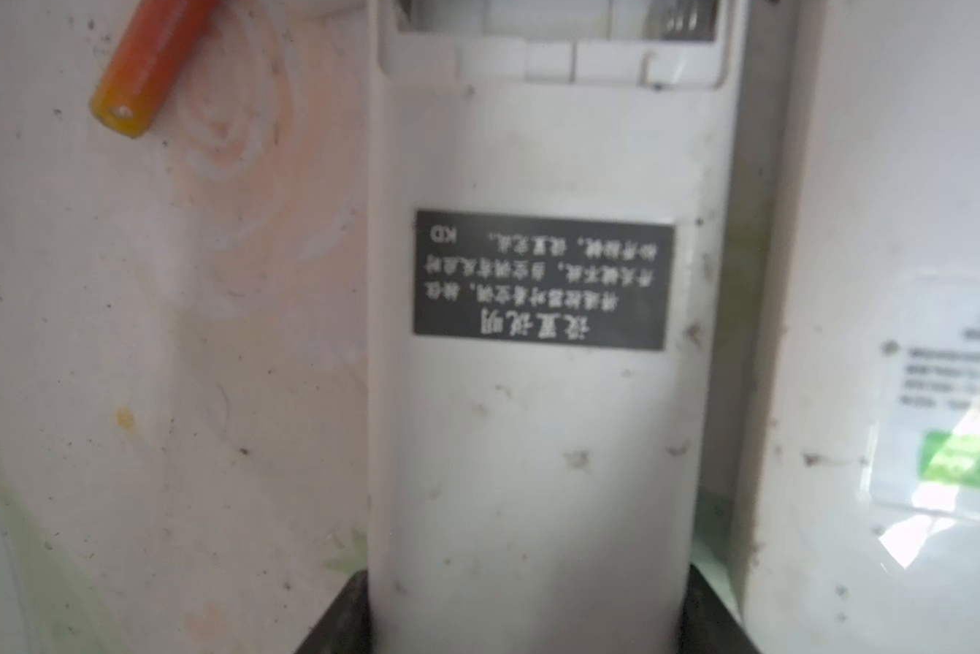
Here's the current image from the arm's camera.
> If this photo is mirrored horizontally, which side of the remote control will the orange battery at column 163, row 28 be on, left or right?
right
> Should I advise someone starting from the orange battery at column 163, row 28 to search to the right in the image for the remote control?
yes
